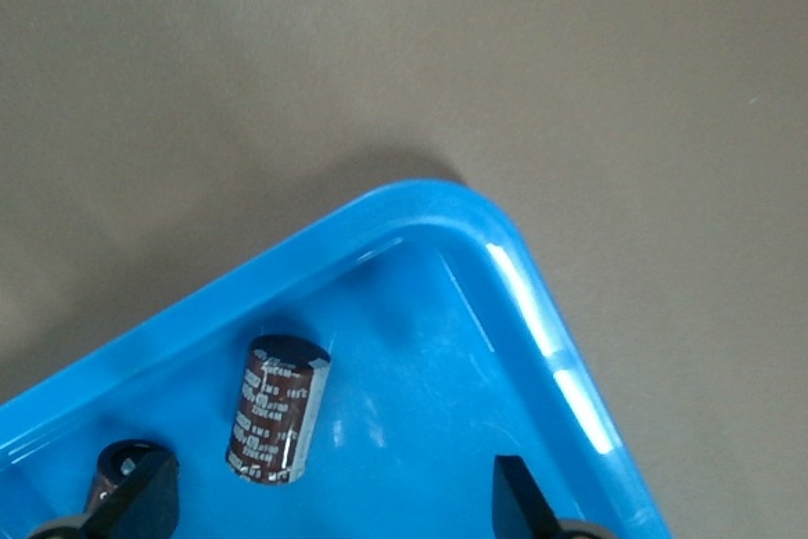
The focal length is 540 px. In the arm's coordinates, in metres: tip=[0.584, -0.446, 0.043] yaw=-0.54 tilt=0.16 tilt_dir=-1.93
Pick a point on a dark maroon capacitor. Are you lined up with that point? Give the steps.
Dark maroon capacitor: pixel (286, 373)
Going straight down, the gripper lands at: (338, 409)
Gap right in the picture: about -0.015 m
Gap up in the picture: about 0.029 m
Picture right, in the arm's axes = (cos(yaw), sin(yaw)) = (cos(-0.54), sin(-0.54)) = (0.858, -0.514)
Picture up, in the arm's axes = (-sin(yaw), cos(yaw)) = (0.514, 0.858)
Move = gap right * picture right + gap up * picture up = -0.015 * (0.858, -0.514) + 0.029 * (0.514, 0.858) = (0.002, 0.033) m
New position = tip + move = (0.584, -0.446) + (0.002, 0.033) = (0.586, -0.413) m
Length of the move = sqrt(0.002^2 + 0.033^2) = 0.033 m
Lined up (within 0.02 m)? 0.033 >= 0.02, so no
